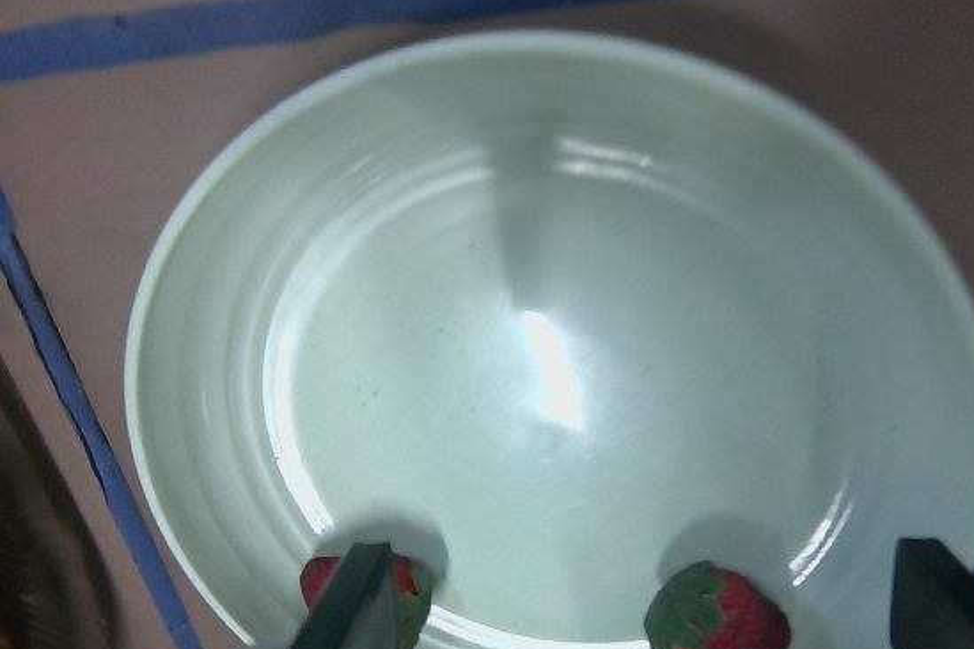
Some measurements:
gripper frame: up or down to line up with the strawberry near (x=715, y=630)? down
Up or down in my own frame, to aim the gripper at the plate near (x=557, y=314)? up
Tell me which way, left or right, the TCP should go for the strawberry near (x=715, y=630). right
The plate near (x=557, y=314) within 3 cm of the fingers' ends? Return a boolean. false
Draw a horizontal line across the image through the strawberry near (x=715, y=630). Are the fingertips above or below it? above
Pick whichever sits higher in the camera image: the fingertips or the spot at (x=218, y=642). the fingertips
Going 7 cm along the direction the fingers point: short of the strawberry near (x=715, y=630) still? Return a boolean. false
